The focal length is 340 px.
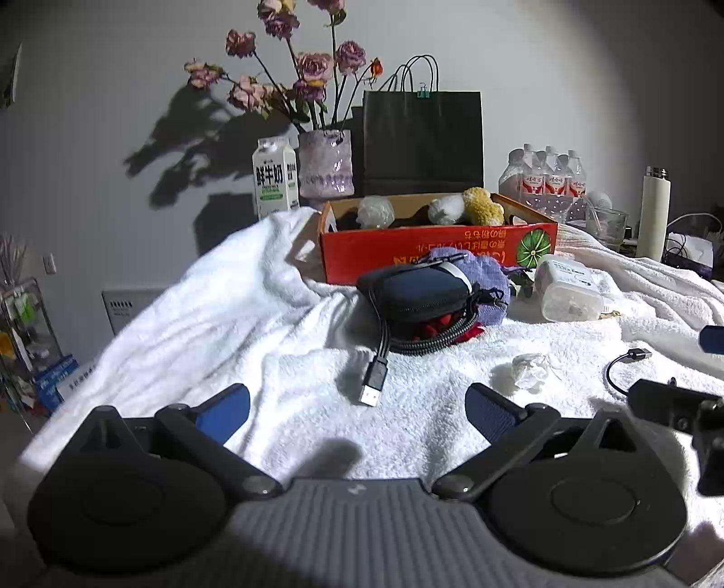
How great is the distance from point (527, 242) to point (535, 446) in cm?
39.0

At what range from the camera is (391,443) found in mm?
189

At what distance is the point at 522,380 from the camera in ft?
0.712

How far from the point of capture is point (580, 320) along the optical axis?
271 mm

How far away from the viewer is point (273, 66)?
0.665m

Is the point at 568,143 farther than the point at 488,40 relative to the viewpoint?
Yes

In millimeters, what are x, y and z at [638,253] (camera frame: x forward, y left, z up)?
(510, -570, 99)

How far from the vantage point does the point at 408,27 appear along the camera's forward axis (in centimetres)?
59.4

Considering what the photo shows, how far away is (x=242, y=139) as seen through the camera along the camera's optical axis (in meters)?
0.752

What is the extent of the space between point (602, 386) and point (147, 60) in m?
1.218

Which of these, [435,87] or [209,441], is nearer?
[209,441]

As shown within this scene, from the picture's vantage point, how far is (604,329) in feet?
0.837

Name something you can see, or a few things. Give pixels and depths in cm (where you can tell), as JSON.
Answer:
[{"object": "red box", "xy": [434, 242], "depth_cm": 39.6}, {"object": "pouch", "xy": [414, 292], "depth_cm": 26.0}, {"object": "white towel", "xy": [254, 326]}]

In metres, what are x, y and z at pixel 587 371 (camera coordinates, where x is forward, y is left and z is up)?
(0.221, -0.182, -0.055)

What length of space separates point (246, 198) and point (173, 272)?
0.345m

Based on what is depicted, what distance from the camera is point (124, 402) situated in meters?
0.210

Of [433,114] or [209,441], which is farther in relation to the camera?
[433,114]

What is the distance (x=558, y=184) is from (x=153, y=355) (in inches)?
32.81
